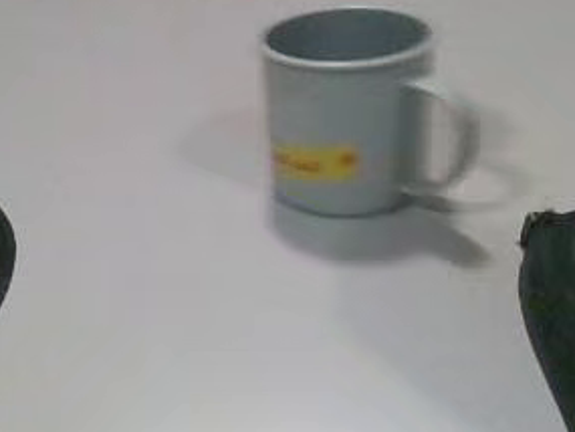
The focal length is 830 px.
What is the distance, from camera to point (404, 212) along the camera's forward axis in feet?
1.26

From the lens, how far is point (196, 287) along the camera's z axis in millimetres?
350

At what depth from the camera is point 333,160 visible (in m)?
0.37

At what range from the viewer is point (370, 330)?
1.056 ft

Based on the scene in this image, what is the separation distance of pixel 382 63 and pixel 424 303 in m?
0.10

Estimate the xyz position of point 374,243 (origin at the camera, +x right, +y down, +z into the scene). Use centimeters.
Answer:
(3.7, 1.2, 36.6)

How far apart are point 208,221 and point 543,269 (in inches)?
11.84

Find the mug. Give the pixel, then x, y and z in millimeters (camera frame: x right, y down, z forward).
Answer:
(352,112), at (27, -44, 351)

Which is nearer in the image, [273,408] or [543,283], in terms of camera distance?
[543,283]

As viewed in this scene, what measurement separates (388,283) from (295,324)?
0.04m

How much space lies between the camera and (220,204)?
0.40 m

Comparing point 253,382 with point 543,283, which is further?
point 253,382

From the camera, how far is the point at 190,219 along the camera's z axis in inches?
15.48

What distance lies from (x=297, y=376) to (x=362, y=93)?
12.0 centimetres

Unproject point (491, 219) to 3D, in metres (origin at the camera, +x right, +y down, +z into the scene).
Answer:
(0.089, 0.001, 0.375)

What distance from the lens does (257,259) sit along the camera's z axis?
1.192 feet

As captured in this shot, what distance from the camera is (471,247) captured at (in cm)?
35.8
